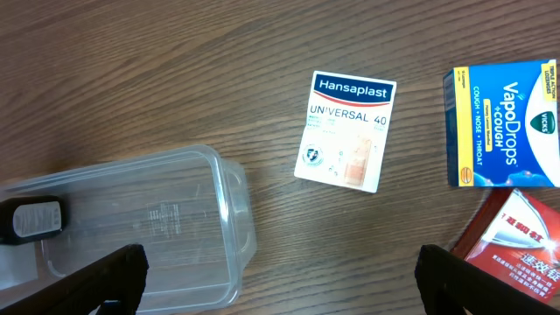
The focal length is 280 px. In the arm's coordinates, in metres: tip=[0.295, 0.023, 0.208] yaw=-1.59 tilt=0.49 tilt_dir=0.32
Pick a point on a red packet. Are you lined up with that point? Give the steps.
Red packet: pixel (508, 244)
Going straight down, the gripper lands at: (313, 195)
Gap right in the picture ~ 0.172 m
Gap up in the picture ~ -0.035 m
Picture right, in the arm's axes = (cos(yaw), sin(yaw)) = (cos(-1.59), sin(-1.59)) = (-0.019, -1.000)
Picture up, in the arm's axes = (-sin(yaw), cos(yaw)) = (1.000, -0.019)
Move = gap right * picture right + gap up * picture up = 0.172 * (-0.019, -1.000) + (-0.035) * (1.000, -0.019) = (-0.038, -0.171) m
Target = tip + move = (0.295, 0.023) + (-0.038, -0.171) = (0.257, -0.148) m
Length of the move = sqrt((-0.038)**2 + (-0.171)**2) = 0.175 m
Lined up (within 0.02 m)? 0.175 >= 0.02, so no
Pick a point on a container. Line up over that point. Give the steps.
Container: pixel (162, 200)
Going straight down, the gripper lands at: (313, 195)
Gap right in the picture ~ -0.181 m
Gap up in the picture ~ -0.009 m
Picture right, in the arm's axes = (cos(yaw), sin(yaw)) = (cos(-1.59), sin(-1.59)) = (-0.019, -1.000)
Picture up, in the arm's axes = (-sin(yaw), cos(yaw)) = (1.000, -0.019)
Move = gap right * picture right + gap up * picture up = -0.181 * (-0.019, -1.000) + (-0.009) * (1.000, -0.019) = (-0.006, 0.181) m
Target = tip + move = (0.295, 0.023) + (-0.006, 0.181) = (0.289, 0.204) m
Length of the move = sqrt((-0.006)**2 + 0.181**2) = 0.181 m
Lined up already (within 0.02 m)? 0.181 >= 0.02, so no
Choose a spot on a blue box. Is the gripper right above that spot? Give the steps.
Blue box: pixel (500, 95)
Going straight down, the gripper lands at: (313, 195)
Gap right in the picture ~ 0.169 m
Gap up in the picture ~ 0.096 m
Picture right, in the arm's axes = (cos(yaw), sin(yaw)) = (cos(-1.59), sin(-1.59)) = (-0.019, -1.000)
Picture up, in the arm's axes = (-sin(yaw), cos(yaw)) = (1.000, -0.019)
Move = gap right * picture right + gap up * picture up = 0.169 * (-0.019, -1.000) + 0.096 * (1.000, -0.019) = (0.093, -0.171) m
Target = tip + move = (0.295, 0.023) + (0.093, -0.171) = (0.388, -0.148) m
Length of the move = sqrt(0.093**2 + (-0.171)**2) = 0.195 m
Lined up (within 0.02 m)? 0.195 >= 0.02, so no
